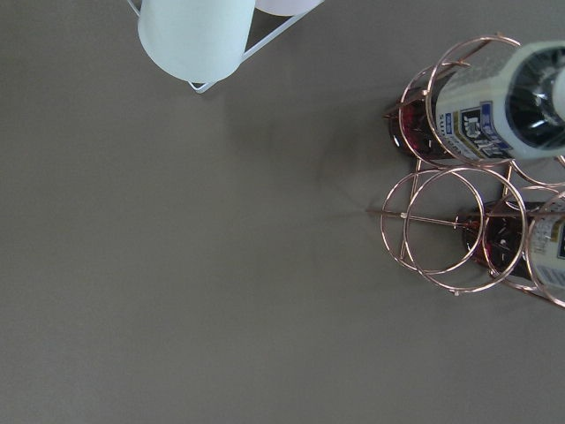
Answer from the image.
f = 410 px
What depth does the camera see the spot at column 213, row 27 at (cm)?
approximately 26.0 centimeters

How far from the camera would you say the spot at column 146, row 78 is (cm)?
approximately 38.8 centimeters

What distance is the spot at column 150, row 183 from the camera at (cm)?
approximately 39.8 centimeters

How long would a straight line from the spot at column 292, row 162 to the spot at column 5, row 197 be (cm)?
approximately 27.8 centimeters

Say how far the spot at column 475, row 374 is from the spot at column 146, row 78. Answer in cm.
approximately 44.3 centimeters

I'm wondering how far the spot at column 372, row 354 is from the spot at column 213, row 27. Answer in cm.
approximately 33.4 centimeters

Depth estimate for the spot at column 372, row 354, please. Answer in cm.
approximately 41.9 centimeters

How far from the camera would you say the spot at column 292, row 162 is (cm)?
approximately 40.3 centimeters

